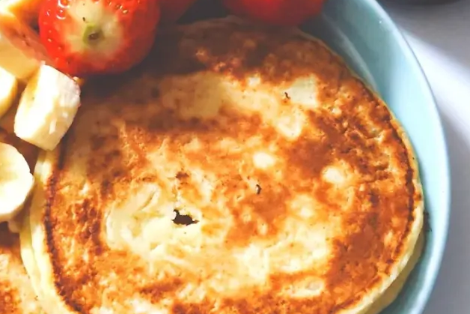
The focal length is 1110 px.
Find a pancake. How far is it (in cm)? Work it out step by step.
Location: (224, 210)
Edge pixels: (45, 303), (395, 120)
Span in the image = √((395 − 45)² + (303 − 120)²) = 395 px
Physical span ≈ 12.1 cm
Distance = focal length × physical span ÷ span in the image = 1110 × 12.1 ÷ 395 = 34.0 cm
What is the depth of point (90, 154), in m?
0.35
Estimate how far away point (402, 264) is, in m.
0.33
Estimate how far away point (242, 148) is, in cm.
35.1
